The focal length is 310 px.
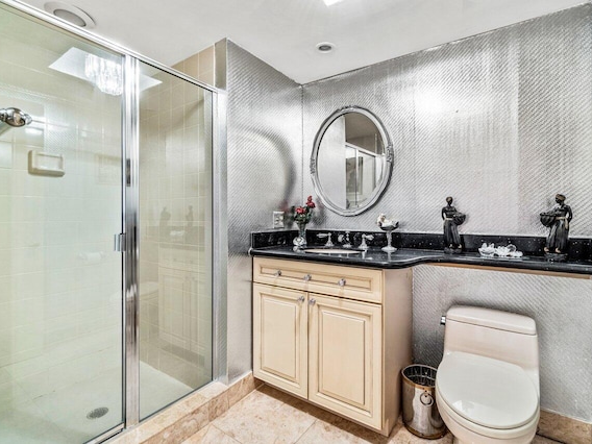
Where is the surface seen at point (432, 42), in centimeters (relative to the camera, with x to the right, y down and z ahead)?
(88, -116, 195)

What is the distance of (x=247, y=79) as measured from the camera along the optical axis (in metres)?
2.12

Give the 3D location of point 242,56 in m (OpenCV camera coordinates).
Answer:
(-0.36, -1.11, 2.08)

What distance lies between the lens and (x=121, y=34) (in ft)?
6.40

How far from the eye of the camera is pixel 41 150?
4.89ft

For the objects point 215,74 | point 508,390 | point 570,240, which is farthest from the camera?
point 215,74

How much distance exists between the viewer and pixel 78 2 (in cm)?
166

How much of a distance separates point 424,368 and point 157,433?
1518mm

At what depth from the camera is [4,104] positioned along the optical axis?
4.75 feet

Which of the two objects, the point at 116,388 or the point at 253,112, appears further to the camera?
the point at 253,112

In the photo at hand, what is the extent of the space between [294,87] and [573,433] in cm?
283

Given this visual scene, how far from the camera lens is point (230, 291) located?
1.98 meters

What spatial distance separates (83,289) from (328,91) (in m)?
2.13

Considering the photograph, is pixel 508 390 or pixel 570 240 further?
pixel 570 240

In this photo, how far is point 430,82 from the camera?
203cm

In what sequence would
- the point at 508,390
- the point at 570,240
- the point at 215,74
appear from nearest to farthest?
the point at 508,390 < the point at 570,240 < the point at 215,74

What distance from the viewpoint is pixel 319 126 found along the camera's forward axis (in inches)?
99.9

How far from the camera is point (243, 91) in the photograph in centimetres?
209

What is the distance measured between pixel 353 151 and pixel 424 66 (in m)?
0.73

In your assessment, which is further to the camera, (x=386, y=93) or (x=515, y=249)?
(x=386, y=93)

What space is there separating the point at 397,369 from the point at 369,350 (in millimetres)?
298

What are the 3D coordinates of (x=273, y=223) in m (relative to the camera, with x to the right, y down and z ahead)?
(-0.17, 0.01, 2.33)

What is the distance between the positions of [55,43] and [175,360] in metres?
1.79
